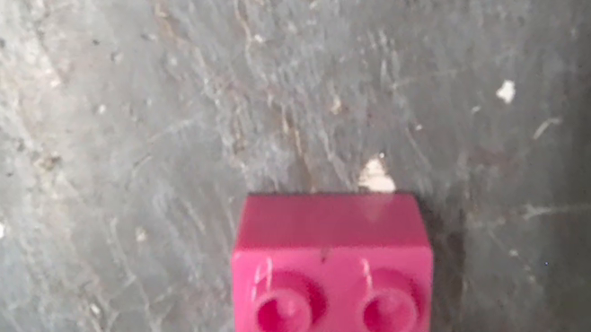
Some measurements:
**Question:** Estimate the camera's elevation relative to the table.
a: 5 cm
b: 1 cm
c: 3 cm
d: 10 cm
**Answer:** d

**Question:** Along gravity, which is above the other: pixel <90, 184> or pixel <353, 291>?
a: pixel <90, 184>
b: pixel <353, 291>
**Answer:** b

